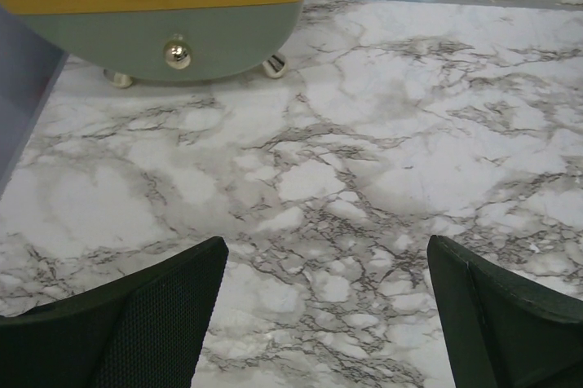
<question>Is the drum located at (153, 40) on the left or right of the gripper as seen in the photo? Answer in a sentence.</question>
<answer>To bring the tool in line with the drum located at (153, 40), nudge it left.</answer>
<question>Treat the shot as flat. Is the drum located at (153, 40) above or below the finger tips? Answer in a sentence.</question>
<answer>The drum located at (153, 40) appears above the finger tips in the shot.</answer>
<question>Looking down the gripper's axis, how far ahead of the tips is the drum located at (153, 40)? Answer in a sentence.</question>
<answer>Along the tool axis, the drum located at (153, 40) sits beyond the tool tip by 20.7 centimeters.</answer>
